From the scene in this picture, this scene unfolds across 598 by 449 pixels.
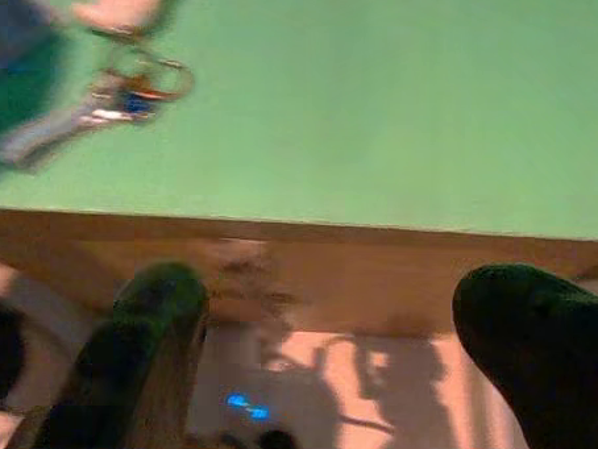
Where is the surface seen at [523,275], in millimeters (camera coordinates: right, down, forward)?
(37, 9, 87)

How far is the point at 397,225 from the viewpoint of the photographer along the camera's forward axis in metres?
0.262

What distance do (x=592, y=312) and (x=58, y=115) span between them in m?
0.278

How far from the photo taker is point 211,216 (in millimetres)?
271

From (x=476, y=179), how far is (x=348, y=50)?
0.316 feet

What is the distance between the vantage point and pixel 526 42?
28.1 centimetres

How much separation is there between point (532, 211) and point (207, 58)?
18.4 cm

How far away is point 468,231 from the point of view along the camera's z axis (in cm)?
25.6

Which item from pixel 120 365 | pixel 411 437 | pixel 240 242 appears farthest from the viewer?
pixel 411 437

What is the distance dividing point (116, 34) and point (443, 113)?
7.09 inches

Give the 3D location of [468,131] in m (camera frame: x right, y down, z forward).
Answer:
(0.084, -0.046, 0.265)

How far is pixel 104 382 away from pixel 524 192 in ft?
0.769

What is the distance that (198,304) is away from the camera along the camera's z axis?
0.094m

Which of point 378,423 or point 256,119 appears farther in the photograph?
point 378,423

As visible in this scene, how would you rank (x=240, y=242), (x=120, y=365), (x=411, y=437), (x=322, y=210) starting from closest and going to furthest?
(x=120, y=365) < (x=322, y=210) < (x=240, y=242) < (x=411, y=437)

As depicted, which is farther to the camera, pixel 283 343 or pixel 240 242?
pixel 283 343

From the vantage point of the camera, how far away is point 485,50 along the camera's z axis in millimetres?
280

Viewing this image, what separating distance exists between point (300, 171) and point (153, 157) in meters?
0.077

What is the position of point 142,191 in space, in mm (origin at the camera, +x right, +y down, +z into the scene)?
(-80, -16, 271)

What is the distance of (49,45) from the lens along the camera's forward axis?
299 mm

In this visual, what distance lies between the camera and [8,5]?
12.16 inches

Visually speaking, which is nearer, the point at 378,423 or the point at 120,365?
the point at 120,365

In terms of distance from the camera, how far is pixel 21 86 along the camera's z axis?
0.961ft
